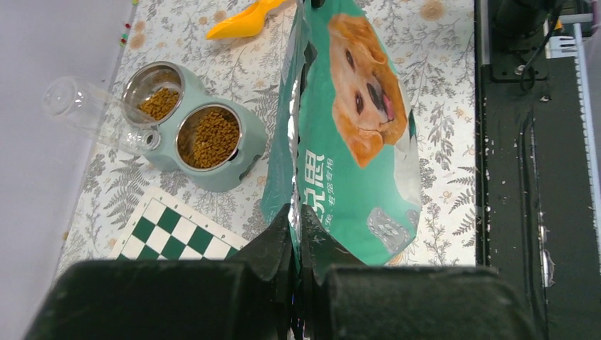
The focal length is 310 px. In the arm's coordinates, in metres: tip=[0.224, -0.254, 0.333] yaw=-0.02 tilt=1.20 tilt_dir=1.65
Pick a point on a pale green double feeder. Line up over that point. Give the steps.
Pale green double feeder: pixel (212, 177)
Where the gripper would land: (356, 251)
Offset right in the image ~ -0.216 m
Offset up in the image ~ 0.115 m
Image right, in the arm's axes = (cos(yaw), sin(yaw)) = (cos(-0.02), sin(-0.02)) = (1.000, -0.020)
Image up, in the arm's axes = (-sin(yaw), cos(yaw)) = (0.020, 1.000)
Move = offset right * image right + offset up * image up = -0.216 * (1.000, -0.020) + 0.115 * (0.020, 1.000) = (-0.214, 0.119) m
Target = tip + move = (0.224, -0.254) + (-0.214, 0.119) = (0.010, -0.135) m
Distance to move = sqrt((-0.214)**2 + 0.119**2) = 0.245 m
Lined up before moving (within 0.02 m)? 0.245 >= 0.02, so no
